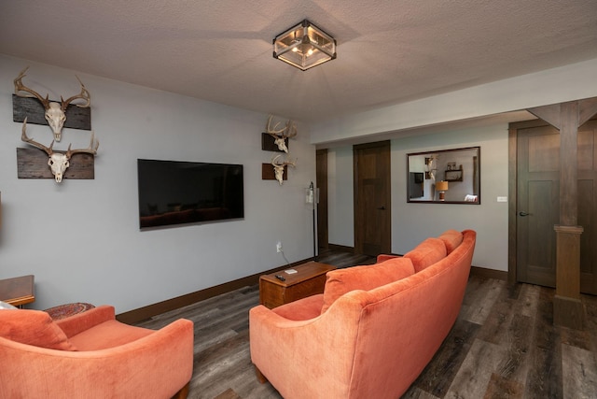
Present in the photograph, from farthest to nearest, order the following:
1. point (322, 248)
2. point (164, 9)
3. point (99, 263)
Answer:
point (322, 248), point (99, 263), point (164, 9)

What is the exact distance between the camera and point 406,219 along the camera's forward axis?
4961 millimetres

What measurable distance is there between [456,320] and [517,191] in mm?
2212

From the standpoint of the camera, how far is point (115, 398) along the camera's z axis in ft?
4.38

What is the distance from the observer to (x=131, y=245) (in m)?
2.91

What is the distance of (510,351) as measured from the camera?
7.48 feet

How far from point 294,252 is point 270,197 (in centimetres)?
103

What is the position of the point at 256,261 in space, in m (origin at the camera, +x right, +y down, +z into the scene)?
(-0.62, 0.89, 4.05)

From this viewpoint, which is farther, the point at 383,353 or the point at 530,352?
the point at 530,352

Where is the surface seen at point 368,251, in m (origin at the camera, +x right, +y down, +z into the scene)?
(1.39, 1.03, 5.51)

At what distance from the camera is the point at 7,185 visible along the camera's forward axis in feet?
7.38

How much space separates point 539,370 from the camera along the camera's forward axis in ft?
6.73

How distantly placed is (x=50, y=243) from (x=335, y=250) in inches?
184

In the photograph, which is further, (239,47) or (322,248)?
(322,248)

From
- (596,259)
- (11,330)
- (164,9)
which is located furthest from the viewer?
(596,259)

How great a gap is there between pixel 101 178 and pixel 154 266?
42.0 inches

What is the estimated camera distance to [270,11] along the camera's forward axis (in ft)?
5.81

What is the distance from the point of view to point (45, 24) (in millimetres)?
1856

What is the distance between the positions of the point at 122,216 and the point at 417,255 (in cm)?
278

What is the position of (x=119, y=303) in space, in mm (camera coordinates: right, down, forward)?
(-1808, 1048, 2820)

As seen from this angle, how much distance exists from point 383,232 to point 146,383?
4519 mm

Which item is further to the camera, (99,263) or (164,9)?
(99,263)

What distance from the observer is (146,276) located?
119 inches
